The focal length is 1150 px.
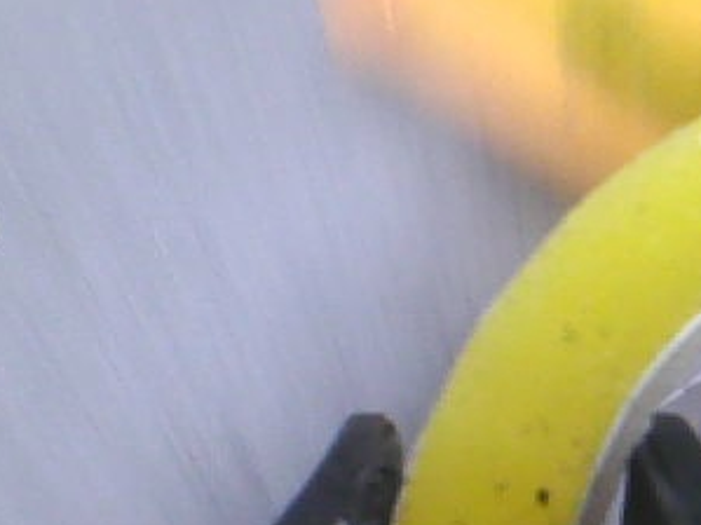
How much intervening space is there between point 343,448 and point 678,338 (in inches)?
1.27

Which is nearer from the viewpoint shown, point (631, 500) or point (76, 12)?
point (631, 500)

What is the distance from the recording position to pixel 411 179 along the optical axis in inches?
11.66

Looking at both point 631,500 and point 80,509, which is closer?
point 631,500

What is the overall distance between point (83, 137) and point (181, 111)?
0.084ft

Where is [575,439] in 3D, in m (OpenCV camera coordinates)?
(0.020, 0.016, 0.100)

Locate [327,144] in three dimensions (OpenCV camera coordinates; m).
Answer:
(-0.006, -0.031, 0.304)

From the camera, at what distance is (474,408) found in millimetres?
102

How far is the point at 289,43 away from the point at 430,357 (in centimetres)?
10.2

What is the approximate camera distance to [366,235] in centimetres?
29.0

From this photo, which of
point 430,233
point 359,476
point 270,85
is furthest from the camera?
point 270,85

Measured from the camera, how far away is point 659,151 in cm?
11.0

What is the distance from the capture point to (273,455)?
0.873 feet

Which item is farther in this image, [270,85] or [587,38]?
[270,85]

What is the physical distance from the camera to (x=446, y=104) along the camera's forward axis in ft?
1.004

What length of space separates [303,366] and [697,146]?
17.7 centimetres

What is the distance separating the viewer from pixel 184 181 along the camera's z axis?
0.995 ft

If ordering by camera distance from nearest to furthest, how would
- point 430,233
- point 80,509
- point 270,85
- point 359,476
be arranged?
point 359,476 → point 80,509 → point 430,233 → point 270,85

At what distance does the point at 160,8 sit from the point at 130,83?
0.086 feet

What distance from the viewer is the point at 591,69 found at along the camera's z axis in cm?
27.1

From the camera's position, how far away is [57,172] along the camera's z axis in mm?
308

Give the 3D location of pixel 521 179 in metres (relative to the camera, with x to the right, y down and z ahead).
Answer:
(0.044, -0.021, 0.293)

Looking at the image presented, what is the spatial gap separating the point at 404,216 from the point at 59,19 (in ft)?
0.379
